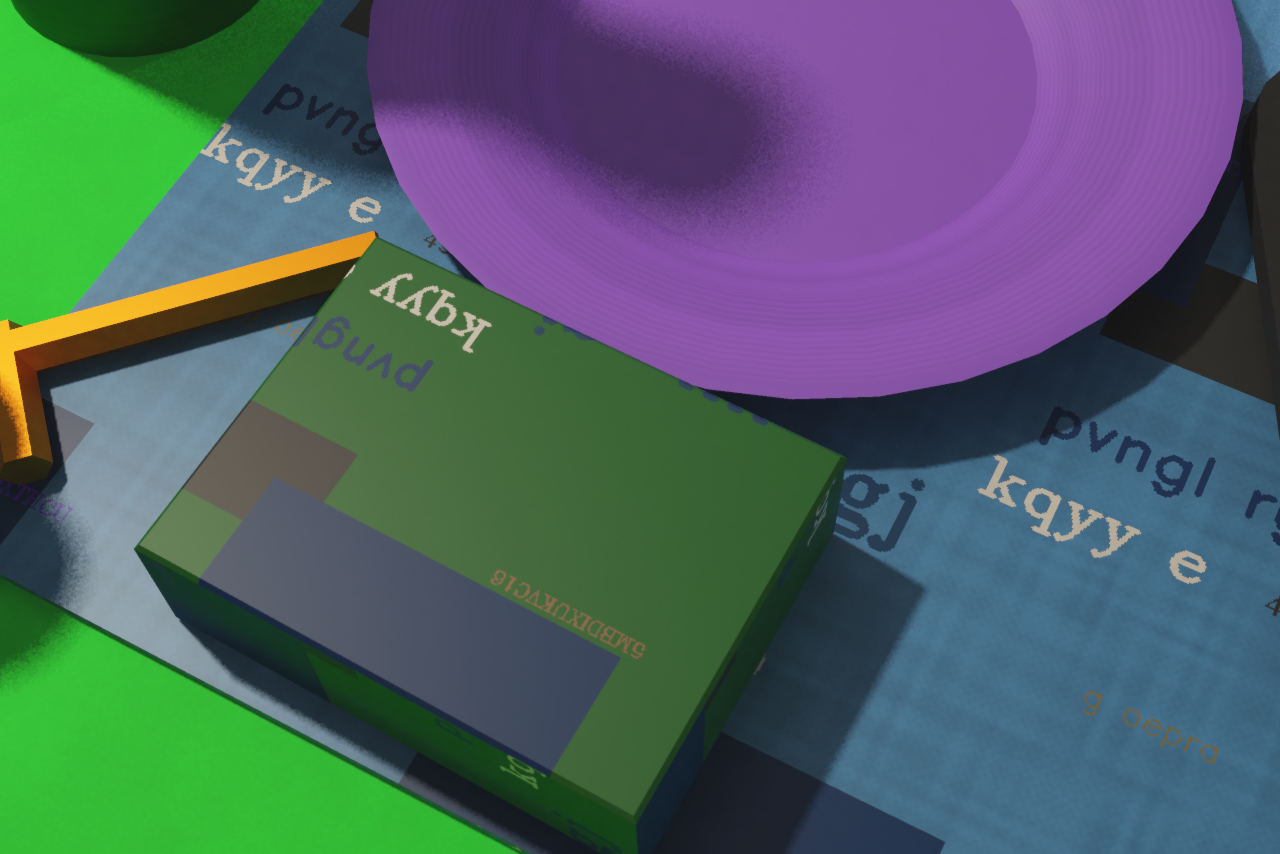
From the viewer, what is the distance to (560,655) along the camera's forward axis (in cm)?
25.9

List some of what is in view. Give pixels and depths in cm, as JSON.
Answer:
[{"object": "box", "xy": [500, 544], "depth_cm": 26.8}]

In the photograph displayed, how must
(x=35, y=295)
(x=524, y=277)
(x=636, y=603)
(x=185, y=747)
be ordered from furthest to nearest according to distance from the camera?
(x=35, y=295) → (x=524, y=277) → (x=185, y=747) → (x=636, y=603)

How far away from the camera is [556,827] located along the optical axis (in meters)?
0.273

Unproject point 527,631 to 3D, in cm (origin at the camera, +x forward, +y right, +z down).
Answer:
(26.1, -1.7, 3.0)

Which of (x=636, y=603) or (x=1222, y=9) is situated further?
(x=1222, y=9)

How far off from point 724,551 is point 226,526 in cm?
7.7

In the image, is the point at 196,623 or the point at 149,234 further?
the point at 149,234

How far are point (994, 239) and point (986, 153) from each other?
0.94 inches

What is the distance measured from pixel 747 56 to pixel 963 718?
0.140 meters

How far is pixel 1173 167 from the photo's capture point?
0.319 m

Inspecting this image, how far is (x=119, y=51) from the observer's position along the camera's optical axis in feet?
1.171

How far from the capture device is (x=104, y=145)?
34.7 cm

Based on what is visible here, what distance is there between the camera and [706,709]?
0.259 metres

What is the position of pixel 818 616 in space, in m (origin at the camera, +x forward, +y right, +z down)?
(0.291, 0.030, 0.032)

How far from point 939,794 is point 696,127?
0.136m

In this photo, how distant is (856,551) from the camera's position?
297mm

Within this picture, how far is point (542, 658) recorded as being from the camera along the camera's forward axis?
0.259 m
